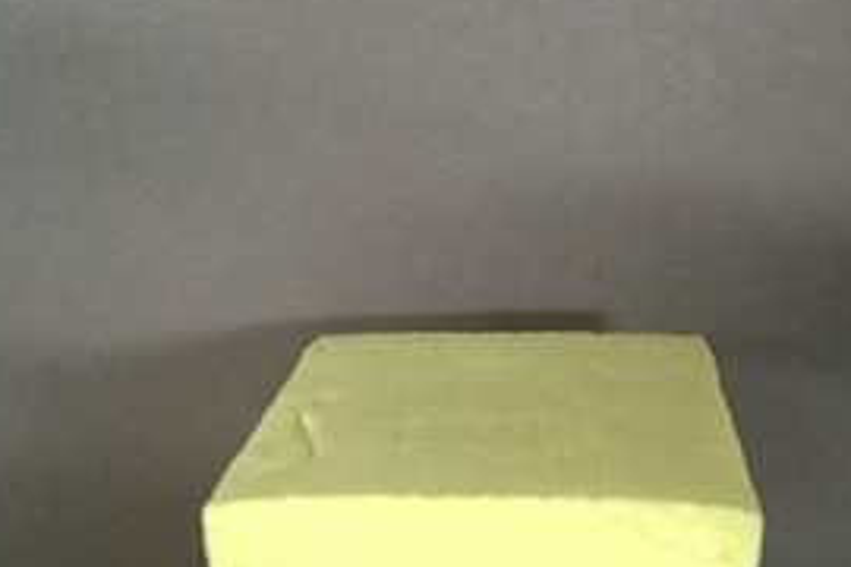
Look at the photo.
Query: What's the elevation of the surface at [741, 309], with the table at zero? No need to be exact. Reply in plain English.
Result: It's 0.00 m up.
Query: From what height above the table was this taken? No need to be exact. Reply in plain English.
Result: It's 0.20 m up.
